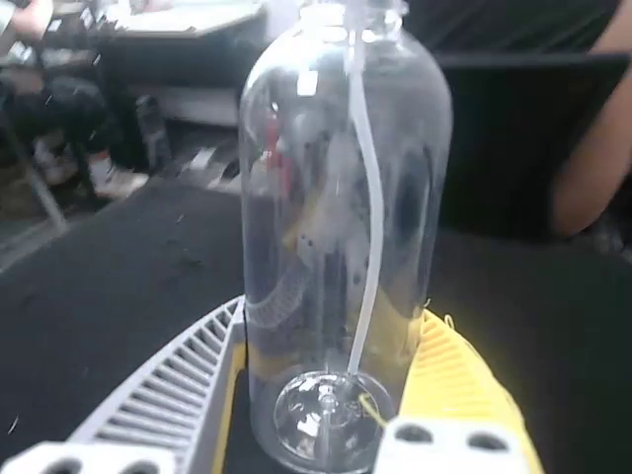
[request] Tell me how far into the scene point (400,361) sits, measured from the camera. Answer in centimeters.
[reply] Maybe 10.3 cm.
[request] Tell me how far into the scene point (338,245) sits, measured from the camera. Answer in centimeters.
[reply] Maybe 9.4 cm.
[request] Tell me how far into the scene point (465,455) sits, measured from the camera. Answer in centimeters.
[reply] Maybe 7.2 cm.
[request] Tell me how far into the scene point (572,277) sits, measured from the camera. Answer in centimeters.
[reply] Maybe 39.8 cm.
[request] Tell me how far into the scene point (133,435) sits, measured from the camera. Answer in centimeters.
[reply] Maybe 8.1 cm.
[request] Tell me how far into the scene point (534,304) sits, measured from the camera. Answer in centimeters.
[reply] Maybe 37.3 cm.
